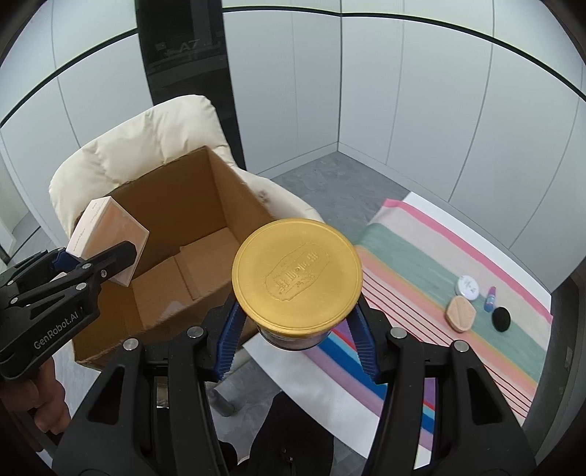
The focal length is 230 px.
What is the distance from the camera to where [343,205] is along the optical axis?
1203 millimetres

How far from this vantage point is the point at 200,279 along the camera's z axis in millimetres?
429

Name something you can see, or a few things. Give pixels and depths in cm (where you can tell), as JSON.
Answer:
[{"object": "white disc", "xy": [467, 286], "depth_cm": 32.7}, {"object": "box", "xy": [110, 240], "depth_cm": 12.4}, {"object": "cloth", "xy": [421, 256], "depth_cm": 40.3}, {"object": "carton", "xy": [176, 234], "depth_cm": 44.6}, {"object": "chair", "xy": [128, 154], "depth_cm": 43.3}, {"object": "black puff", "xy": [501, 319]}]

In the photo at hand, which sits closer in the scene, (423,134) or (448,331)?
(448,331)

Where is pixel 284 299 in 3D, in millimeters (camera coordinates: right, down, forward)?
(-3, 27, 86)

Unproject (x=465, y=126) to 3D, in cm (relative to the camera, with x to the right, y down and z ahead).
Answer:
(82.8, -50.0, 75.9)

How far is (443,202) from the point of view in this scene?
1092 millimetres

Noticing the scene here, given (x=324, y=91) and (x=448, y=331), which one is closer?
(x=448, y=331)

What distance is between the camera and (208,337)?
0.07 meters

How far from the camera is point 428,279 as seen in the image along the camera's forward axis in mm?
367

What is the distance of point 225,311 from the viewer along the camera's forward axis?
8.7 centimetres

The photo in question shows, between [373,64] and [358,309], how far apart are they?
1.39 metres

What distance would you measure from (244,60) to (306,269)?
111.7 cm

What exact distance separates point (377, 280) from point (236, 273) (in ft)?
1.12

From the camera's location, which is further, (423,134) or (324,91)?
(324,91)

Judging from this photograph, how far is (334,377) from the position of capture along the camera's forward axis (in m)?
0.27

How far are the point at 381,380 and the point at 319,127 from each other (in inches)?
59.80

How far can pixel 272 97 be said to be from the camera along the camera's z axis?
1.05 meters
